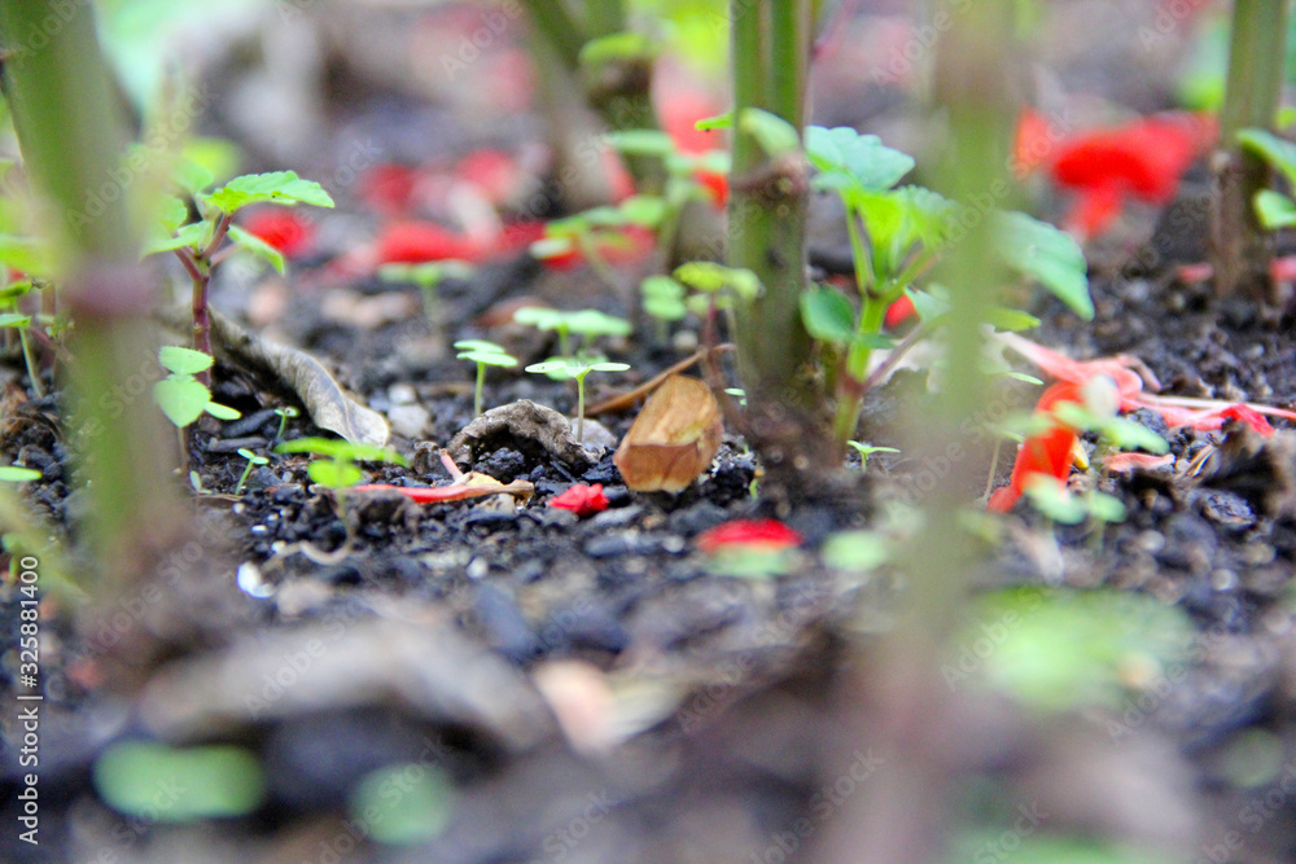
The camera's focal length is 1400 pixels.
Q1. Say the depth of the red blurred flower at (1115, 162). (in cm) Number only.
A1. 34.5

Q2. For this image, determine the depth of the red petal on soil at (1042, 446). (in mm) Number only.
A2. 190

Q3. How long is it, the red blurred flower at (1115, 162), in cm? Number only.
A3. 4.9

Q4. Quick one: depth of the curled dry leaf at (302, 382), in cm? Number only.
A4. 23.4

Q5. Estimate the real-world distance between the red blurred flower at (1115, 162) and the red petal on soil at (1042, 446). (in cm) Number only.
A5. 18.0

